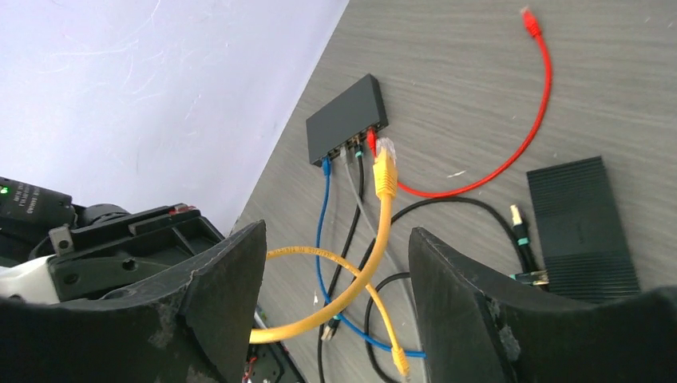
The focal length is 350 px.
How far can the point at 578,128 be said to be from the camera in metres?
0.363

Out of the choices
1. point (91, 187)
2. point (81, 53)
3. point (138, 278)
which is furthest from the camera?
point (91, 187)

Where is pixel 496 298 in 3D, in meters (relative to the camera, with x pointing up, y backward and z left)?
(-0.022, -0.071, -0.032)

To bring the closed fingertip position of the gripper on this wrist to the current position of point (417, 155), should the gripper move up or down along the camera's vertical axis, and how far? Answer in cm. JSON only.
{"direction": "up", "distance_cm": 7.1}

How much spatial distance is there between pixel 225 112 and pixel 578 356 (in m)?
0.779

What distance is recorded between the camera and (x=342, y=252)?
0.540 metres

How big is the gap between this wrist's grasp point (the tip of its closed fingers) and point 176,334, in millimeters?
86

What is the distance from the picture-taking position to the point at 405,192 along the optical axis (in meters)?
0.492

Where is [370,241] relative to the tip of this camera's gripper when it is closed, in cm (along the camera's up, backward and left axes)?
(-5.5, -36.2, -4.8)

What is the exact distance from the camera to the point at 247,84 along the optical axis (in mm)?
750

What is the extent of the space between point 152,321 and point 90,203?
761 mm

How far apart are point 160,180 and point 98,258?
569 millimetres

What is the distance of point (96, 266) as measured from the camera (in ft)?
0.692

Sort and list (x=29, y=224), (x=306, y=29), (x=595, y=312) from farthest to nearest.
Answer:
(x=306, y=29)
(x=29, y=224)
(x=595, y=312)

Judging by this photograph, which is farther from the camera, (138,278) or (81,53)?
(81,53)

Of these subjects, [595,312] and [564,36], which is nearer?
[595,312]

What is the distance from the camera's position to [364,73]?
0.626 metres

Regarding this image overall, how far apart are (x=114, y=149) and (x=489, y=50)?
67.2cm

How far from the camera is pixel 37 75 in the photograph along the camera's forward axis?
550 millimetres

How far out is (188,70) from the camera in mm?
672

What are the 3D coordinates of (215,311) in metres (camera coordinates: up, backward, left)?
(-0.032, -0.091, 0.033)

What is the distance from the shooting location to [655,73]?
330 mm

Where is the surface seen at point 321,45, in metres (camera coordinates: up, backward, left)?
(0.347, -0.809, 0.045)

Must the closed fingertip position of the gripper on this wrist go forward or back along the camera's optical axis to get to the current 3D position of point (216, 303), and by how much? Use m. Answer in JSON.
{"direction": "back", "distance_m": 0.057}

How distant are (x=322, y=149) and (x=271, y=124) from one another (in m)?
0.265

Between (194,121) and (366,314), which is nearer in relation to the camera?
(366,314)
